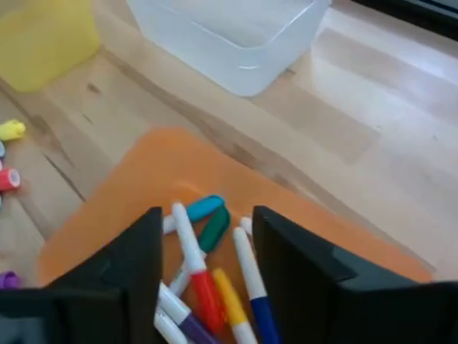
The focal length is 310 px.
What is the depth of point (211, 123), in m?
0.29
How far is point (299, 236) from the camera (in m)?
0.08
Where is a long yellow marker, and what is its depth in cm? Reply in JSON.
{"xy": [9, 130], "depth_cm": 30.9}
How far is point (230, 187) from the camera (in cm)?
25.1
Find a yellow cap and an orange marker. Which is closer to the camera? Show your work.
Yellow cap: pixel (236, 313), depth ~ 19.8 cm
Orange marker: pixel (2, 181), depth ~ 27.9 cm
Comparison: 19.8 < 27.9
Answer: yellow cap
